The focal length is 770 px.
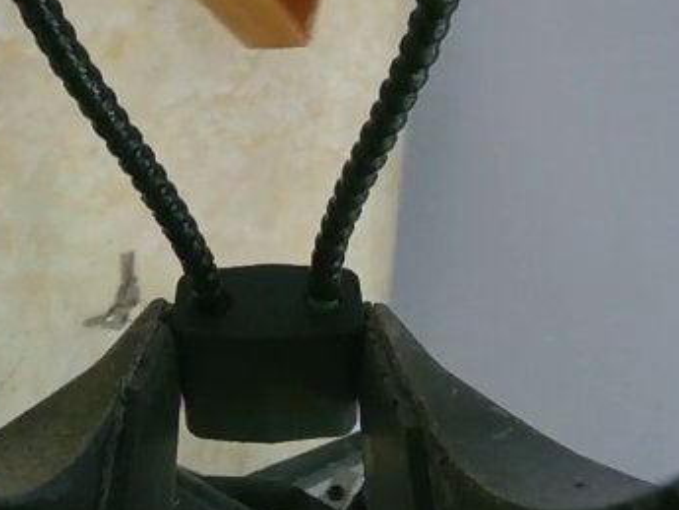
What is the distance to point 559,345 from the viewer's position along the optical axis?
2.503 feet

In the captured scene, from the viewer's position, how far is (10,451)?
0.076m

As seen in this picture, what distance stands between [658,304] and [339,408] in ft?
2.143

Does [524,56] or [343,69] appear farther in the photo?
[524,56]

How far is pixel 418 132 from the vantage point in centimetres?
83.0

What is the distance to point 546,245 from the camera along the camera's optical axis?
770 millimetres

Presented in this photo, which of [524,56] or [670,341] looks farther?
[524,56]

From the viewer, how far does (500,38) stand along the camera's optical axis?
2.611 feet

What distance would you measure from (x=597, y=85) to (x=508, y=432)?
72.8cm

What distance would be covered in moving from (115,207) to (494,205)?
1.533 feet

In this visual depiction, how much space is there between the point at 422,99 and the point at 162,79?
0.435 m

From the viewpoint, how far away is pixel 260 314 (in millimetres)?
132

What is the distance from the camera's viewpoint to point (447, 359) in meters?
0.810

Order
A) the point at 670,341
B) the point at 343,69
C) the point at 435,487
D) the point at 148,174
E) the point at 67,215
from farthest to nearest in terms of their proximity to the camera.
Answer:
the point at 670,341 → the point at 343,69 → the point at 67,215 → the point at 148,174 → the point at 435,487

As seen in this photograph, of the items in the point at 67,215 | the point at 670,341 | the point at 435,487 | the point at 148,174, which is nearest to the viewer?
the point at 435,487

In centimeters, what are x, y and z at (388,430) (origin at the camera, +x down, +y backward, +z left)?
(2.3, -10.2, -0.6)

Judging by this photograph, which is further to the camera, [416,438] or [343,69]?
[343,69]

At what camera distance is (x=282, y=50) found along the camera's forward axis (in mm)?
560

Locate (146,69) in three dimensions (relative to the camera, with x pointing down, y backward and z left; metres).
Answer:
(-0.106, -0.430, 0.111)

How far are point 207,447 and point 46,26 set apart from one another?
0.464 metres

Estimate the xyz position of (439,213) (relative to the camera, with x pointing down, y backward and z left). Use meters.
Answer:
(-0.044, -0.816, -0.103)

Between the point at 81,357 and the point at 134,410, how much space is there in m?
0.341

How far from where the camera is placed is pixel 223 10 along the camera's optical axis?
47.1 centimetres
